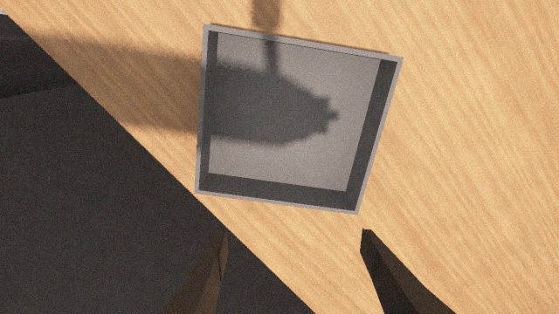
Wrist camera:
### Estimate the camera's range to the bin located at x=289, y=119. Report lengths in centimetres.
42.6 centimetres

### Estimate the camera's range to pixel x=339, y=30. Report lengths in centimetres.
38.6 centimetres

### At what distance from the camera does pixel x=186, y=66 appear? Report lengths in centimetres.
40.2 centimetres

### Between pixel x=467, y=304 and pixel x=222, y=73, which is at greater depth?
Pixel x=467, y=304

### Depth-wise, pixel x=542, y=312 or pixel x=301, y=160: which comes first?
Pixel x=301, y=160

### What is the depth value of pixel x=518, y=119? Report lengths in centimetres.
43.2 centimetres

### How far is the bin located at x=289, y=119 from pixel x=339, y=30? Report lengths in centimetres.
13.7 centimetres

